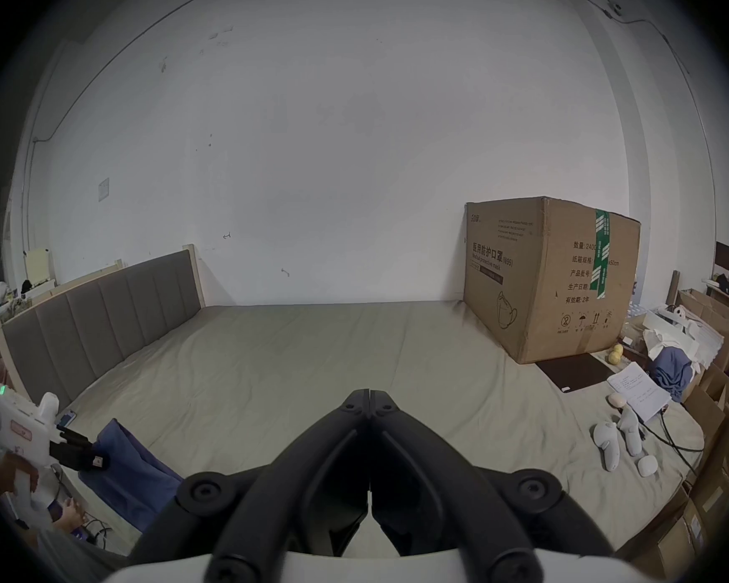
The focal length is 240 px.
Measure the straight-line distance from pixel (248, 364) to pixel (407, 317). (in inches) Just the number. 25.9
Distance of pixel (430, 214) relative to pixel (276, 168)? (in inches) Just the number. 31.5
How far back from the lens is pixel (317, 107)? (in inches) Just the number. 36.9
Could you estimate how far pixel (248, 364) is from the camera? (in inches) Just the number. 26.9
